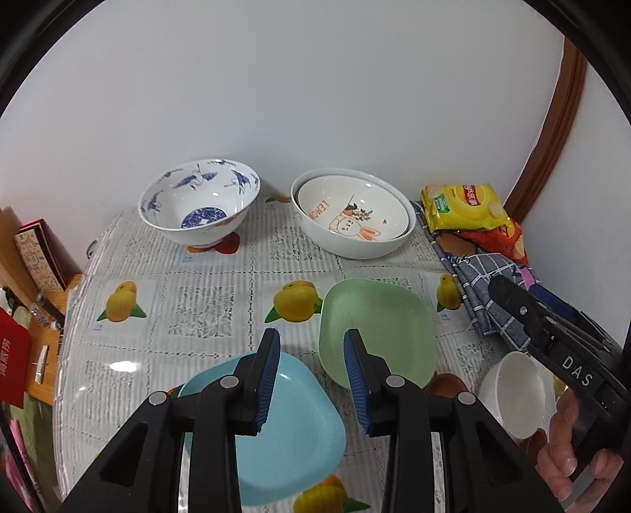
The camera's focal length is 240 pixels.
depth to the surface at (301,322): 28 cm
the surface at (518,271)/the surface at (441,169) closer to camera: the surface at (518,271)
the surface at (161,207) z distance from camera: 31 cm
